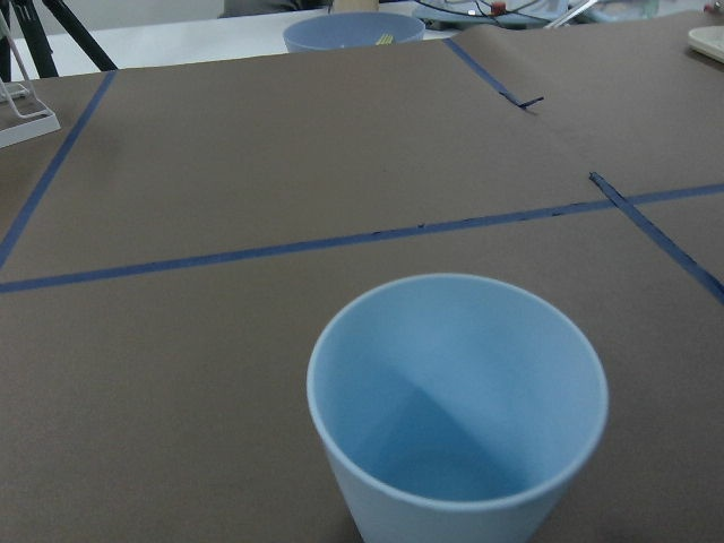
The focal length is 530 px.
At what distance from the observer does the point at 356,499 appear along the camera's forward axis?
0.13 m

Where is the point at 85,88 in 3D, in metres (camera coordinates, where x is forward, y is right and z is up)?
(0.568, -0.300, 0.201)

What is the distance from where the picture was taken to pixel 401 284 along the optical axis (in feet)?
0.54

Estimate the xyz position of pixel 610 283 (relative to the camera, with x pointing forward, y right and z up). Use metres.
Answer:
(0.286, 0.134, -0.005)

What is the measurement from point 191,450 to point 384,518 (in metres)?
0.12

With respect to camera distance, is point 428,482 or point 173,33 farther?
point 173,33

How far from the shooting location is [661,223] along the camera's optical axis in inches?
12.85

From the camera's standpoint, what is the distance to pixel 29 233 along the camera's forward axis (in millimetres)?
351

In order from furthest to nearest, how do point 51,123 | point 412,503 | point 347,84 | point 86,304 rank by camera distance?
1. point 347,84
2. point 51,123
3. point 86,304
4. point 412,503

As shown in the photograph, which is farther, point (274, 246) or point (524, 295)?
point (274, 246)

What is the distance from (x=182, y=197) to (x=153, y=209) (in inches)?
0.90

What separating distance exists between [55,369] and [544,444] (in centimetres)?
22.6

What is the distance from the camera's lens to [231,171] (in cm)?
40.6

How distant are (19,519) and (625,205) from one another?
363 mm

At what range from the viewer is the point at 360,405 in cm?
17.5

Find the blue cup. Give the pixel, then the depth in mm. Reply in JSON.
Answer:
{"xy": [457, 407], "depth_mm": 188}

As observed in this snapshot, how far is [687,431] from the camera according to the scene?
0.21 meters

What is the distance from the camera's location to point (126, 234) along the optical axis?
1.129ft
